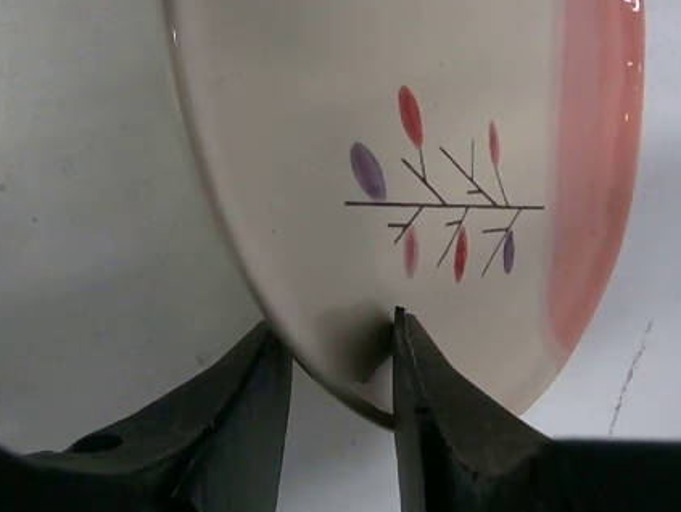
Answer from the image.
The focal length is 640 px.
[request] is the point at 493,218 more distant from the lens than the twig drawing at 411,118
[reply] Yes.
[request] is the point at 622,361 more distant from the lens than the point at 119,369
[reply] Yes.
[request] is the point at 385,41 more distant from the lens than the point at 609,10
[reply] No.
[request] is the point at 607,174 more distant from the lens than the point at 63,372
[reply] Yes.
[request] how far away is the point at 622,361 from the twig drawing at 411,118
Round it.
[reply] 16 cm.
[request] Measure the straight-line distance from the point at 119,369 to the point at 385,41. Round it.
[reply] 11 cm.
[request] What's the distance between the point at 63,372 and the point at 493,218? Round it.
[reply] 13 cm.
